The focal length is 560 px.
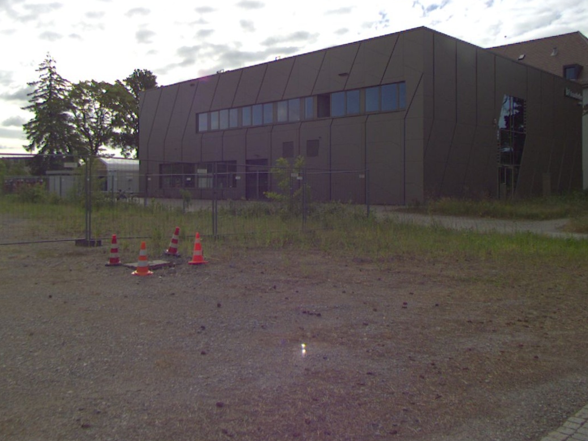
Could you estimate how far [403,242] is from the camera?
1471 centimetres

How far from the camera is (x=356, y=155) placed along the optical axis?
35649mm

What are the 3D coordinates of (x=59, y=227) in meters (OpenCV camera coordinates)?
(-7.44, 0.23, 17.16)

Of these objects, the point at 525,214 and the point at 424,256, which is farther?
the point at 525,214

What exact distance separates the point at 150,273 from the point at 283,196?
1343 centimetres

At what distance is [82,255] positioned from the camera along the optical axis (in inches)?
413

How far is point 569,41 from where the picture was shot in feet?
231

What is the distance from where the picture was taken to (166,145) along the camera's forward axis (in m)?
49.3

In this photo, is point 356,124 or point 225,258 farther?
point 356,124

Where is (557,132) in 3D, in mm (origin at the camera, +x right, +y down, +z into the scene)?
(20925, -6891, 47686)

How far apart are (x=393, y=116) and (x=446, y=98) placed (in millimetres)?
3255

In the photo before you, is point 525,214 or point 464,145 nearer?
point 525,214

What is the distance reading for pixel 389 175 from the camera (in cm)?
3426

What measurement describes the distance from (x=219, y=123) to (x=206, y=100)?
7.77 ft

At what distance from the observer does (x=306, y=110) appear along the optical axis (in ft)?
128

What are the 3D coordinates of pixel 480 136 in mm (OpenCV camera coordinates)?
(11862, -5266, 37664)

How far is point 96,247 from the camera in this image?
1150 centimetres

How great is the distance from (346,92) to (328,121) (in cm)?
215

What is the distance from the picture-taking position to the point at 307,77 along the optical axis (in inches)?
1497

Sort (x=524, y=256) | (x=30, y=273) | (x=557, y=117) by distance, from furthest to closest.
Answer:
(x=557, y=117)
(x=524, y=256)
(x=30, y=273)

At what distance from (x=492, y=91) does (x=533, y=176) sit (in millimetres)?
8814

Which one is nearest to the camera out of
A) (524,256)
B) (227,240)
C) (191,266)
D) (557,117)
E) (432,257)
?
(191,266)

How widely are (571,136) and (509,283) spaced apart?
4575 centimetres
